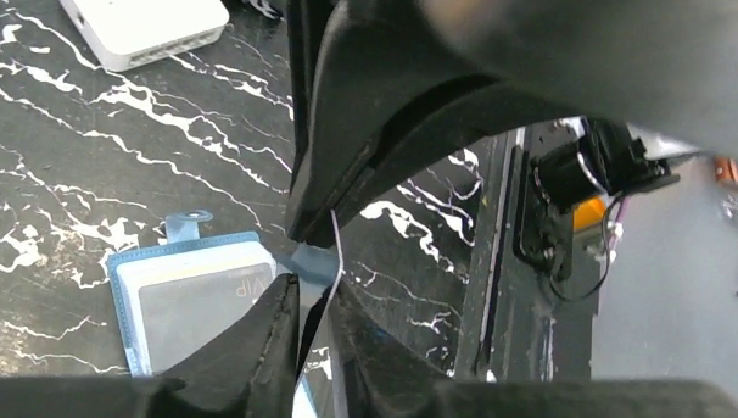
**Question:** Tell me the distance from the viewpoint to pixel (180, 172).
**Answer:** 36 centimeters

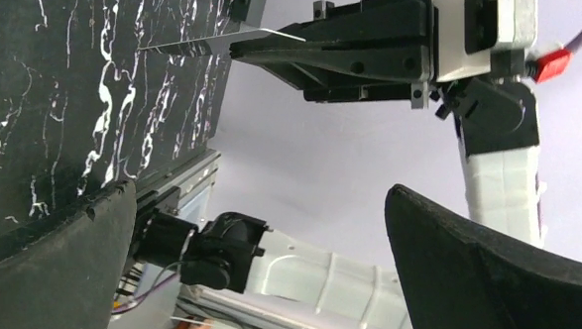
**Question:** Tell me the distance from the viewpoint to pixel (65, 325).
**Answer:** 10 centimeters

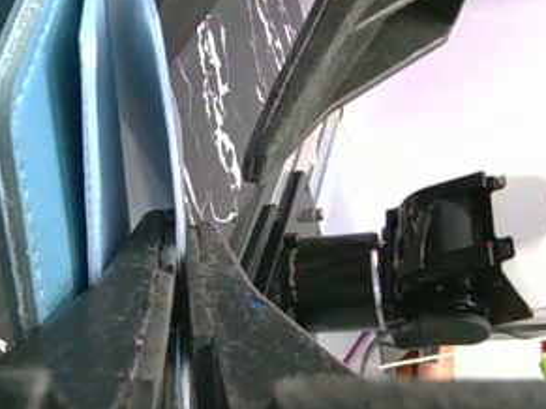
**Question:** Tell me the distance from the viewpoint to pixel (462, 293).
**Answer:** 48 centimeters

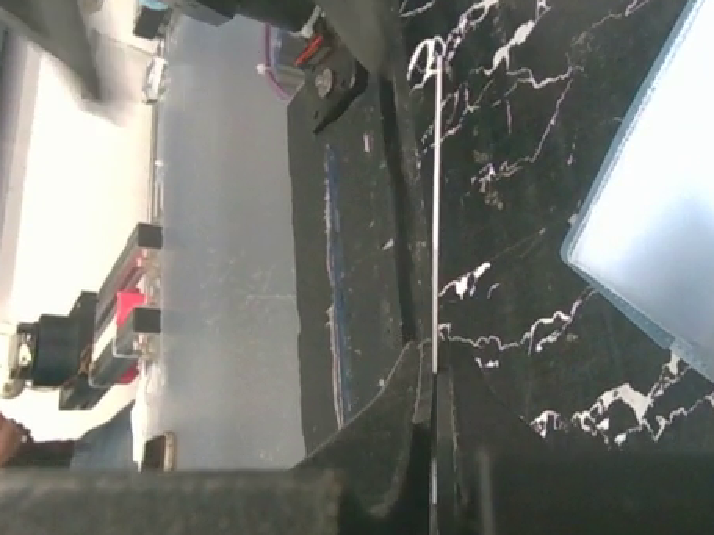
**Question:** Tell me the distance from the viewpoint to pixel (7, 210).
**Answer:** 227 centimeters

